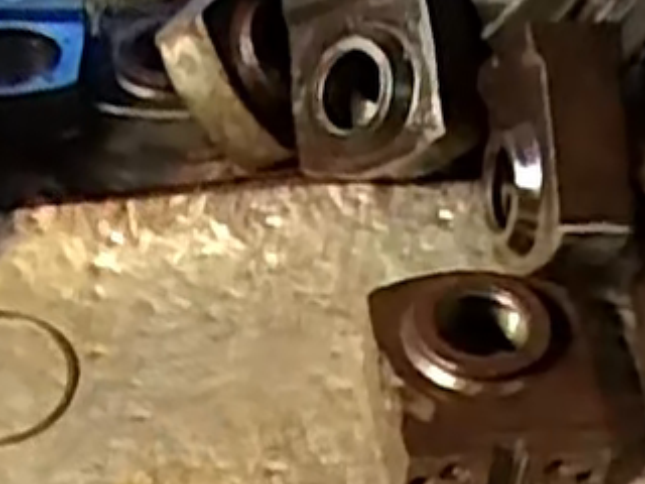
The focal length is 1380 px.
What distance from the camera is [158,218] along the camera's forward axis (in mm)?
1037

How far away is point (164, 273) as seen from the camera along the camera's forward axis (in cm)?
103.3

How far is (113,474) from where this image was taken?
0.933 meters

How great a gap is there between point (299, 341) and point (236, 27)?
24.3cm

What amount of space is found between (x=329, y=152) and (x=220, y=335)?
0.515 ft

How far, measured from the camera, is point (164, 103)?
1099 mm

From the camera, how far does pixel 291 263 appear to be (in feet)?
3.316

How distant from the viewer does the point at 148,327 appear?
1.011 metres

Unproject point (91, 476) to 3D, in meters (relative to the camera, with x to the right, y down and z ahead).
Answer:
(-0.157, 0.160, 0.931)

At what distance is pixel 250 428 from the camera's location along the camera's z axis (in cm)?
95.2

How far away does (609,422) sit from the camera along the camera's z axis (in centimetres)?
93.8

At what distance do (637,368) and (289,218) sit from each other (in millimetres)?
266

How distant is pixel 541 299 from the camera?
0.910 m

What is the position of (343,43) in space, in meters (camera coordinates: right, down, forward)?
(0.015, -0.141, 0.989)

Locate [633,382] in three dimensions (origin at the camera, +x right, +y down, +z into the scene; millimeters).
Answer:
(212, 96, 969)

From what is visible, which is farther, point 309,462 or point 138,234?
point 138,234

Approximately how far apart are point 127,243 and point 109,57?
0.650 feet

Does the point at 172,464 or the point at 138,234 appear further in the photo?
the point at 138,234

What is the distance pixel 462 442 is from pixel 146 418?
22.6 cm

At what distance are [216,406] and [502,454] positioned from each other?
7.98 inches

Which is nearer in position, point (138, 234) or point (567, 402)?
point (567, 402)
